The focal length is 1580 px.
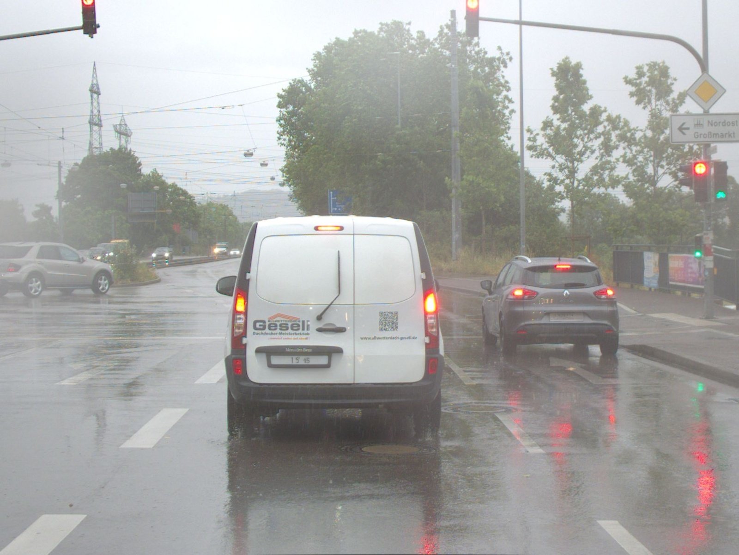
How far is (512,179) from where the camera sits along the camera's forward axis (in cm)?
7238

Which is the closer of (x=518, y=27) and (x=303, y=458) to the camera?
(x=303, y=458)

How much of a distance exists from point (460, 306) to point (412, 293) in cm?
40

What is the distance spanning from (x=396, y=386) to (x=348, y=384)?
14.9 inches

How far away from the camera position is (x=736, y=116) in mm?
31831

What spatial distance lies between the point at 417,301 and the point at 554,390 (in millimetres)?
10753

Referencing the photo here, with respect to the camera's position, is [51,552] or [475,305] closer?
[51,552]

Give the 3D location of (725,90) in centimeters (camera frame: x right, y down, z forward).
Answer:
(718, -374, 3187)

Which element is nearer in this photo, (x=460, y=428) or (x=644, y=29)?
(x=460, y=428)

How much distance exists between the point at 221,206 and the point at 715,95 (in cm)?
2146

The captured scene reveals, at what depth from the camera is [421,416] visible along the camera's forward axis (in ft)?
40.8

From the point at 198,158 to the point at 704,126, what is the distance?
2125 centimetres

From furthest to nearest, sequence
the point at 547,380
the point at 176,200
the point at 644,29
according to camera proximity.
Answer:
the point at 644,29
the point at 547,380
the point at 176,200

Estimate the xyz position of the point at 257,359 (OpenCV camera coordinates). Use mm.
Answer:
(-866, 625, 12207)

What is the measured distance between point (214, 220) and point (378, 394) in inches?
72.9

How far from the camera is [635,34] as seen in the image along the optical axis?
31912 millimetres

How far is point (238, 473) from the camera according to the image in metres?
12.2

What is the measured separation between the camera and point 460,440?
1253 cm

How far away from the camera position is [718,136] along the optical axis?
3181cm

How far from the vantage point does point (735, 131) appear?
104 ft

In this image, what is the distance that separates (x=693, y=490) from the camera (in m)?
32.0

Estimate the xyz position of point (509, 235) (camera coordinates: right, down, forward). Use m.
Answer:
(7.00, -2.11, 79.10)

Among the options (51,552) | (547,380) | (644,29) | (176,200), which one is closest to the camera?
(51,552)
